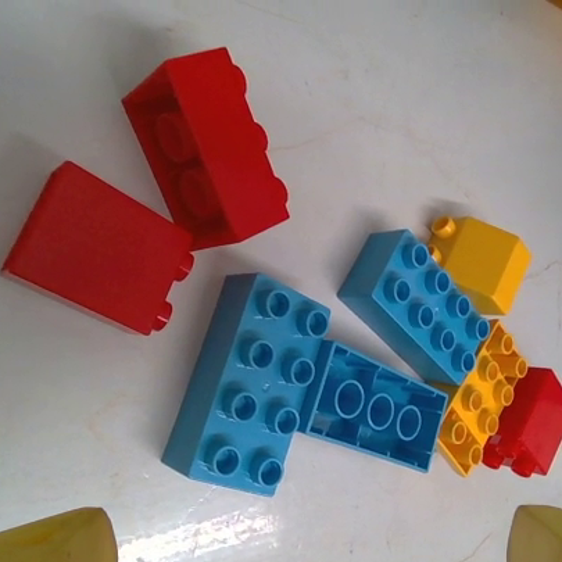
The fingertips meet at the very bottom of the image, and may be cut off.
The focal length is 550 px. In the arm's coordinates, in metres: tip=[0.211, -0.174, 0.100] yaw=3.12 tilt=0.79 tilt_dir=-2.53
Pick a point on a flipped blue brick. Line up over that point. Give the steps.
Flipped blue brick: at (378, 408)
Where the gripper would land: (127, 449)
Error right in the image ~ 0.086 m
Error up in the image ~ 0.005 m
Image right, in the arm's axes = (cos(yaw), sin(yaw)) = (cos(3.12), sin(3.12)) = (-1.000, 0.022)
Image up, in the arm's axes = (-sin(yaw), cos(yaw)) = (-0.022, -1.000)
Move = error right * image right + error up * image up = 0.086 * (-1.000, 0.022) + 0.005 * (-0.022, -1.000) = (-0.086, -0.003) m
New position = tip + move = (0.211, -0.174) + (-0.086, -0.003) = (0.125, -0.177) m
Length of the move = sqrt((-0.086)**2 + (-0.003)**2) = 0.086 m
Lined up already (within 0.02 m)? 0.086 >= 0.02, so no
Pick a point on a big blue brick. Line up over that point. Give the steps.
Big blue brick: at (253, 382)
Where the gripper would land: (127, 449)
Error right in the image ~ 0.032 m
Error up in the image ~ 0.019 m
Image right, in the arm's axes = (cos(yaw), sin(yaw)) = (cos(3.12), sin(3.12)) = (-1.000, 0.022)
Image up, in the arm's axes = (-sin(yaw), cos(yaw)) = (-0.022, -1.000)
Move = error right * image right + error up * image up = 0.032 * (-1.000, 0.022) + 0.019 * (-0.022, -1.000) = (-0.032, -0.018) m
New position = tip + move = (0.211, -0.174) + (-0.032, -0.018) = (0.179, -0.192) m
Length of the move = sqrt((-0.032)**2 + (-0.018)**2) = 0.037 m
Lined up already (within 0.02 m)? 0.037 >= 0.02, so no
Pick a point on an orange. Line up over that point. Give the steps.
Orange: at (482, 403)
Where the gripper would land: (127, 449)
Error right in the image ~ 0.141 m
Error up in the image ~ 0.002 m
Image right, in the arm's axes = (cos(yaw), sin(yaw)) = (cos(3.12), sin(3.12)) = (-1.000, 0.022)
Image up, in the arm's axes = (-sin(yaw), cos(yaw)) = (-0.022, -1.000)
Move = error right * image right + error up * image up = 0.141 * (-1.000, 0.022) + 0.002 * (-0.022, -1.000) = (-0.141, 0.001) m
New position = tip + move = (0.211, -0.174) + (-0.141, 0.001) = (0.070, -0.173) m
Length of the move = sqrt((-0.141)**2 + 0.001**2) = 0.141 m
Lined up already (within 0.02 m)? 0.141 >= 0.02, so no
